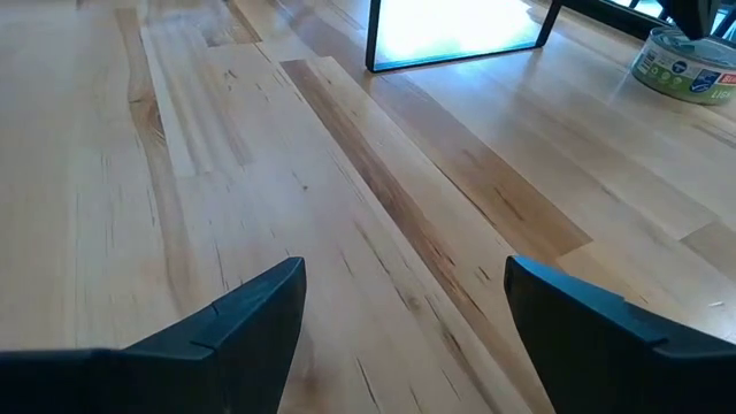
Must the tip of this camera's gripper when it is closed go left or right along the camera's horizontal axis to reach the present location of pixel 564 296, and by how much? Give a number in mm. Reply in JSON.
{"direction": "right", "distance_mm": 29}

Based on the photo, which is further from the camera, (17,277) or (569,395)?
(17,277)

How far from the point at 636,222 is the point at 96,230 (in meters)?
0.26

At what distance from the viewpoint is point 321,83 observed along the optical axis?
0.27 meters

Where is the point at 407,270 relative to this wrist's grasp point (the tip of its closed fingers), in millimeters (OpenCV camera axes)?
(3, 8, 51)

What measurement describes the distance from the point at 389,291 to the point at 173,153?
0.451ft

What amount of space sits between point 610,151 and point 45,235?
31.1 cm

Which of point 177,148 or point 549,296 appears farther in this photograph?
point 177,148

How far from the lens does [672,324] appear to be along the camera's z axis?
6.6cm

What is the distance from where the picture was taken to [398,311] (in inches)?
5.73

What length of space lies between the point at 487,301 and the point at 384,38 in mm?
275

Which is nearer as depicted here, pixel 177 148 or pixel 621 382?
pixel 621 382

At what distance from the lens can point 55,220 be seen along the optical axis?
158mm

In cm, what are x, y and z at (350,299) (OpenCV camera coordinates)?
(-1.0, 3.6, 14.7)

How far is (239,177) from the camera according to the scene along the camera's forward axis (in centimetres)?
19.0

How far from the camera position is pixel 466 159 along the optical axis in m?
0.22

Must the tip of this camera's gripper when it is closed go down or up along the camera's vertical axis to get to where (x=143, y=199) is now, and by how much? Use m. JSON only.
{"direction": "up", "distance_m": 0.023}

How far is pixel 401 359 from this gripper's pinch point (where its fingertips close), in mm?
42

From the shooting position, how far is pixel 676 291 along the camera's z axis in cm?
16.7

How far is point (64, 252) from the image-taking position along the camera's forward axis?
0.15 metres

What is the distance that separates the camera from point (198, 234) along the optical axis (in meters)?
0.16

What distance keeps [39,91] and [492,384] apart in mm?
296

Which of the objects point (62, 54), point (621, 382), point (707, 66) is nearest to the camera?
point (621, 382)

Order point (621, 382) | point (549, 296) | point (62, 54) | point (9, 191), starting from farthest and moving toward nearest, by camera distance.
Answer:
point (62, 54) > point (9, 191) > point (549, 296) > point (621, 382)

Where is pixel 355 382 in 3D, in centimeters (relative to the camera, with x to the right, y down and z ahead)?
(-0.7, 5.8, 12.5)

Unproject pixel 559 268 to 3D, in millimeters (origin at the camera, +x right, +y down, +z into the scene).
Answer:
(84, 27, 170)

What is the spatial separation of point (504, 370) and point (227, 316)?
105 mm
